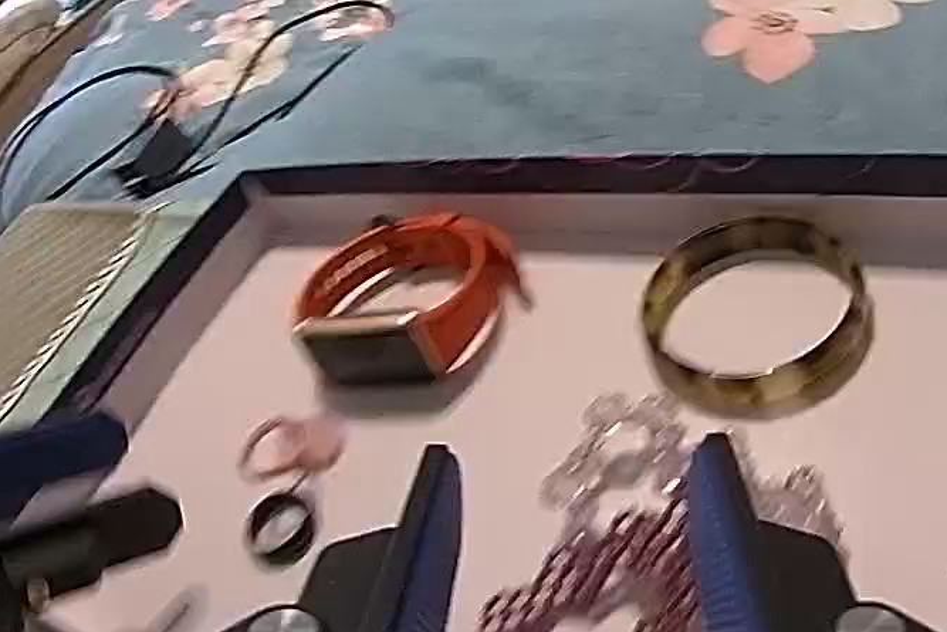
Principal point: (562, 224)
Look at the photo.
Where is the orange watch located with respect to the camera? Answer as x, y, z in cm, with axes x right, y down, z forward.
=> -6.3, 2.7, 25.0
